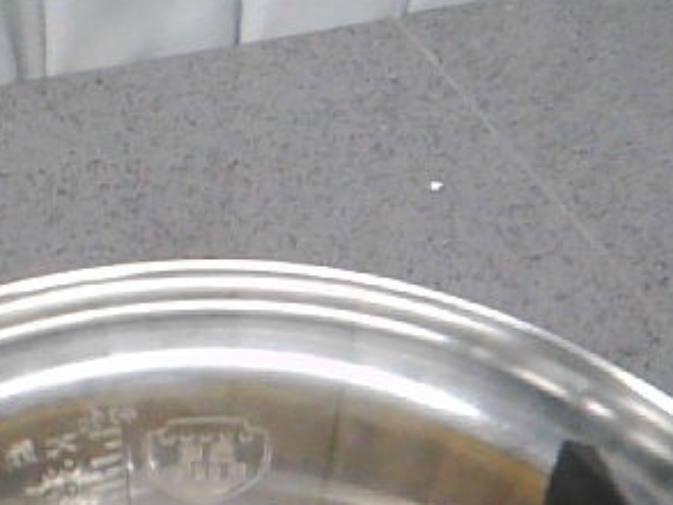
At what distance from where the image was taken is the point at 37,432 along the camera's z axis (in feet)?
0.729

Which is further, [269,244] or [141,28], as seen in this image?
[141,28]

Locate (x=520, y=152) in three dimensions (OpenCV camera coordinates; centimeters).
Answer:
(8.2, -4.5, 51.3)

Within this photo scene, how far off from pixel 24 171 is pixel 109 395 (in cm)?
26.0

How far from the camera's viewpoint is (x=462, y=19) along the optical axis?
591 millimetres

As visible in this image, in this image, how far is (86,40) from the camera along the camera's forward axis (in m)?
0.516

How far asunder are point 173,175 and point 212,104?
0.177 feet

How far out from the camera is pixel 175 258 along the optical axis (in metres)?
0.437

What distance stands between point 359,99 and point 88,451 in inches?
12.93

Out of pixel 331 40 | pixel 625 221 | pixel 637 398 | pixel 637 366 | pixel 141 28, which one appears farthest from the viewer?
pixel 331 40

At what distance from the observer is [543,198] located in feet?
1.610

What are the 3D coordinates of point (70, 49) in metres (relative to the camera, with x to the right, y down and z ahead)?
(-0.121, -0.092, 0.514)

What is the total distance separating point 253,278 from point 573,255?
0.841 feet

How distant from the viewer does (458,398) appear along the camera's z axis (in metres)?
0.227

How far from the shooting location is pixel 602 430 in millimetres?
219

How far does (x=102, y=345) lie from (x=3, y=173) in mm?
258

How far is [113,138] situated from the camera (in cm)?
48.8

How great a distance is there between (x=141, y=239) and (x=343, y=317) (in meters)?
0.226

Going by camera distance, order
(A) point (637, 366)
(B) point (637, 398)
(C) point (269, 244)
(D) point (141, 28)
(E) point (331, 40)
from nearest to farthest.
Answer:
(B) point (637, 398), (A) point (637, 366), (C) point (269, 244), (D) point (141, 28), (E) point (331, 40)

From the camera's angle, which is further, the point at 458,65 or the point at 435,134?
the point at 458,65

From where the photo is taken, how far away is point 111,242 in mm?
440

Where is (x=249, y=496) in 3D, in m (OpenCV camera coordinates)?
(-0.019, 0.052, 0.238)
